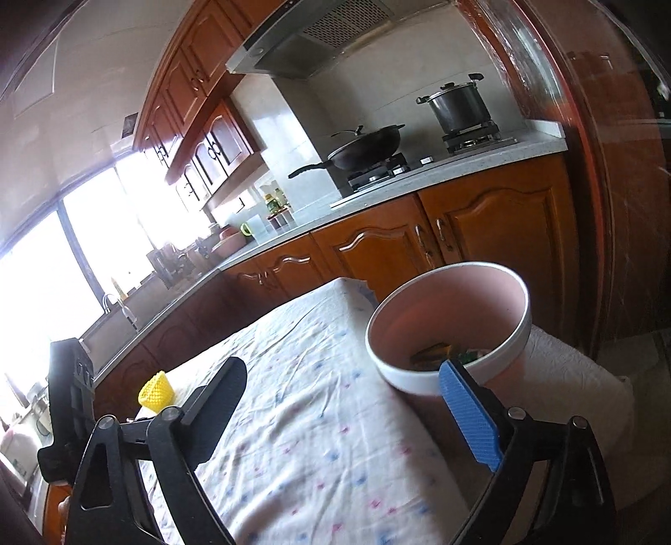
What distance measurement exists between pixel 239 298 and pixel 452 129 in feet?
5.044

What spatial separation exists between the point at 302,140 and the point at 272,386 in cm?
110.6

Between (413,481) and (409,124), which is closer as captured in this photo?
(413,481)

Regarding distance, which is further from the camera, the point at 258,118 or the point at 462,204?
the point at 258,118

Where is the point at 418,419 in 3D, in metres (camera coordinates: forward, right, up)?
(0.228, 0.078, -0.132)

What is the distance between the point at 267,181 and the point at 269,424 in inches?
66.74

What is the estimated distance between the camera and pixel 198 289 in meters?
1.465

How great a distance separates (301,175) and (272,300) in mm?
700

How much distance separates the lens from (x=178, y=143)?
1.271 meters

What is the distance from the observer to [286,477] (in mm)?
199

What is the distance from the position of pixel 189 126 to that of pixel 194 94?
0.225 m

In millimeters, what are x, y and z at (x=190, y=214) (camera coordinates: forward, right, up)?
(1946, -1333, 653)

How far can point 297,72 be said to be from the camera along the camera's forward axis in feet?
3.167

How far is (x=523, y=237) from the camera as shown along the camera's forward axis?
1.917ft

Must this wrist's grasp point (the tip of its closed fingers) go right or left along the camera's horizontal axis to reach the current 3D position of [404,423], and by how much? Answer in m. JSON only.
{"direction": "right", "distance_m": 0.057}

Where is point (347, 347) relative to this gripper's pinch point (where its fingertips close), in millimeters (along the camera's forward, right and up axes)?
(217, 9, -45)

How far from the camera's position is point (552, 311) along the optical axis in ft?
2.102

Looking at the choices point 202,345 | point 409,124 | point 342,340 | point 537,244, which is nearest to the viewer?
point 342,340

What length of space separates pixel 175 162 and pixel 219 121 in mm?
613

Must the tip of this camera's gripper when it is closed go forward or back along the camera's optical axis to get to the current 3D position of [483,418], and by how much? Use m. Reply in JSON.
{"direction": "back", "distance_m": 0.060}

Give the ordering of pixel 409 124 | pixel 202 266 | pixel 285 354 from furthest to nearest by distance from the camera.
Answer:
1. pixel 202 266
2. pixel 409 124
3. pixel 285 354

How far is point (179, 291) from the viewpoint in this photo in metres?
1.671

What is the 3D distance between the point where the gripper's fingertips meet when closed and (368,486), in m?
0.128

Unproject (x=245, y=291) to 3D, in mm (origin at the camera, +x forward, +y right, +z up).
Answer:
(1538, -592, -27)

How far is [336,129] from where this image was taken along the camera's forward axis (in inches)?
46.07

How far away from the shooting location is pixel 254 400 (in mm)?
342
